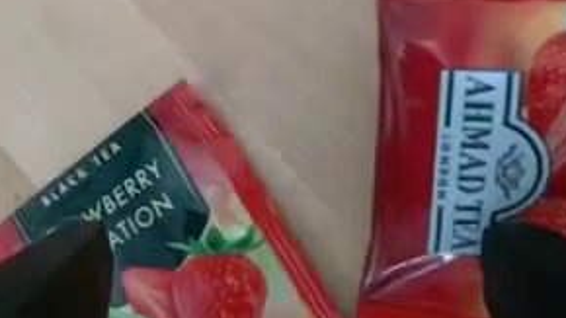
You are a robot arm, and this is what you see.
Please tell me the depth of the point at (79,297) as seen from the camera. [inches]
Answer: 3 inches
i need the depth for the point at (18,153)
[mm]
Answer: 131 millimeters
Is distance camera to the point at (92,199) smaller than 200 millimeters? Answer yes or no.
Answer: Yes
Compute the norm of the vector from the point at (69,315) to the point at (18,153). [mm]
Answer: 61 millimeters
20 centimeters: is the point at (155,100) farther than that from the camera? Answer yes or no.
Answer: No
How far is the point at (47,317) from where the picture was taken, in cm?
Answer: 8 centimeters
